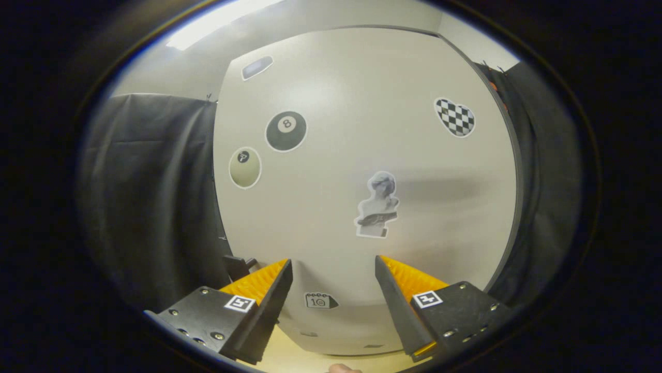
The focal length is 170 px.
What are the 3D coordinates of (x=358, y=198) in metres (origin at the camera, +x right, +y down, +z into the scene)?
(0.020, 0.005, 0.145)

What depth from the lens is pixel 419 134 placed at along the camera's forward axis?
0.130 meters

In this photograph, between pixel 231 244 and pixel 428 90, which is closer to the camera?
pixel 428 90

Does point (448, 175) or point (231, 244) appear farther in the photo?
point (231, 244)

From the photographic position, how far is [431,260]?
0.453ft

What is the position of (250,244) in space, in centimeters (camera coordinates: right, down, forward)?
(-9.8, 6.8, 17.0)

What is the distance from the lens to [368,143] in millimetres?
139

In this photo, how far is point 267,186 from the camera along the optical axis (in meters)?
0.158

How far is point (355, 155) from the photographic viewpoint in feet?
0.465

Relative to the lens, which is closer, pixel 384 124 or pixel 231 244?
pixel 384 124

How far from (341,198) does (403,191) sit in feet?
0.178

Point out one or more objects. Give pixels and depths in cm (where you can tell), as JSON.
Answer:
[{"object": "smaller pale ball", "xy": [245, 167]}, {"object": "eight ball", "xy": [286, 131], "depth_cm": 15.0}, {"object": "small calendar sticker", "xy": [319, 300], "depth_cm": 16.3}, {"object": "small dark fitting", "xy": [239, 266]}, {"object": "checkered heart", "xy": [454, 117]}, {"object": "cabinet door", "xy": [362, 155], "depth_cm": 14.1}]

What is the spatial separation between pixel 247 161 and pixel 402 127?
0.158 meters

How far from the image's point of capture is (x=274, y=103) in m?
0.149

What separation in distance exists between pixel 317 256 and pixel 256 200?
0.294 ft

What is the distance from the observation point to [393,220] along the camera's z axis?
142 millimetres

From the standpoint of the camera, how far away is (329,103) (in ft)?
0.459

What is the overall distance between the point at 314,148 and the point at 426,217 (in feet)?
0.407
